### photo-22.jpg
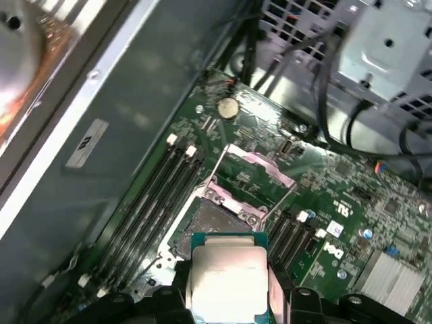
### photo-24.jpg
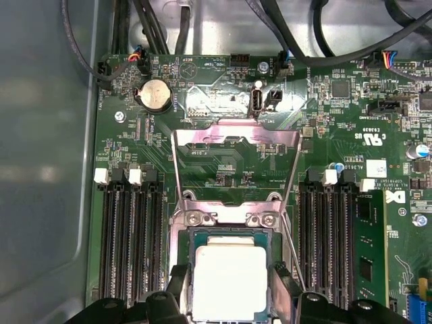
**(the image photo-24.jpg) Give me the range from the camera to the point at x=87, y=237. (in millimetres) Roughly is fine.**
169

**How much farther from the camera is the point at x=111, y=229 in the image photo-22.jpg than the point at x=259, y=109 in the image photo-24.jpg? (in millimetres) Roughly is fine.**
85

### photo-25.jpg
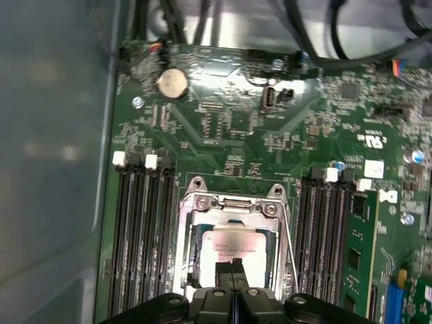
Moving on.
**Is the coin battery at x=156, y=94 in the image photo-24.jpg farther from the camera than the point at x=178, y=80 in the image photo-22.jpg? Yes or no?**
No.

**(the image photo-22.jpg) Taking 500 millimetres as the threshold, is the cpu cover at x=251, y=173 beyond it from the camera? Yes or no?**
No.

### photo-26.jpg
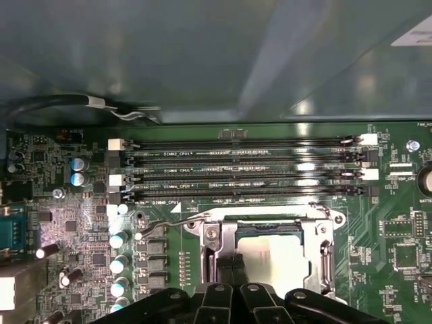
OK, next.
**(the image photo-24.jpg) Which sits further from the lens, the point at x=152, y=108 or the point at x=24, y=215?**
point at x=152, y=108

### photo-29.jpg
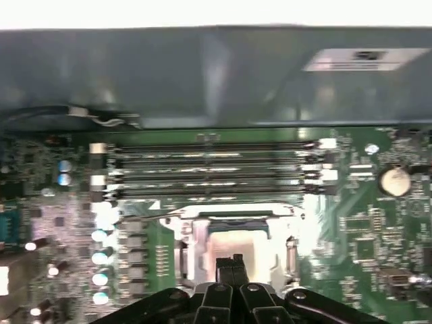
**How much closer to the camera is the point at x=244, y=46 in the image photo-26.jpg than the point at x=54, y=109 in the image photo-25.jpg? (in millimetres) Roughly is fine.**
48

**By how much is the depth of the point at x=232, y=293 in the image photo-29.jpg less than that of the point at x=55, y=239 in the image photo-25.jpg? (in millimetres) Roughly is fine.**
28

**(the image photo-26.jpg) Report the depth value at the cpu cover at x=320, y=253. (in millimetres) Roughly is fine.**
165

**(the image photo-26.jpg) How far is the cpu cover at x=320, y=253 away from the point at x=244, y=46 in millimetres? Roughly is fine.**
138

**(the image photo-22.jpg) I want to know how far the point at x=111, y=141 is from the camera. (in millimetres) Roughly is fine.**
172

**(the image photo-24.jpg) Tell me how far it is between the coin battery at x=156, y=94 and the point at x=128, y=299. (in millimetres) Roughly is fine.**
130

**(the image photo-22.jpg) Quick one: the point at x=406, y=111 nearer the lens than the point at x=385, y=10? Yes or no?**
No.

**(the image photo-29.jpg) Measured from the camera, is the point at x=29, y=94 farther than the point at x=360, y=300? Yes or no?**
No.

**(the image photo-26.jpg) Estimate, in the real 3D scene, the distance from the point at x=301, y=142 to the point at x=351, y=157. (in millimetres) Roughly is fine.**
32

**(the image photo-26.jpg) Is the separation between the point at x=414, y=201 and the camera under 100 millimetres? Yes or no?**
No.

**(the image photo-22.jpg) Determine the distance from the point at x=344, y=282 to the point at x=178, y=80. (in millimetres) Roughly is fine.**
235

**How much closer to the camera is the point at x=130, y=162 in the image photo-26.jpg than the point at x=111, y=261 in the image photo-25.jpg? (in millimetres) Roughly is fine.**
25

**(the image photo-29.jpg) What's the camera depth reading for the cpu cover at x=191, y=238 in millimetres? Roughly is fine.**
180

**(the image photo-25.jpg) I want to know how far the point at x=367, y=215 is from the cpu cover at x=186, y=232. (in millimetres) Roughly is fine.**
115

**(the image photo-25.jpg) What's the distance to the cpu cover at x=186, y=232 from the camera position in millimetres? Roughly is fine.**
184

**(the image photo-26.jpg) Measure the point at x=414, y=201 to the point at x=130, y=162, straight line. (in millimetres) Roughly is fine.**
183

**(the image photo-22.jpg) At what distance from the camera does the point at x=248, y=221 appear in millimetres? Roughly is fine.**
245

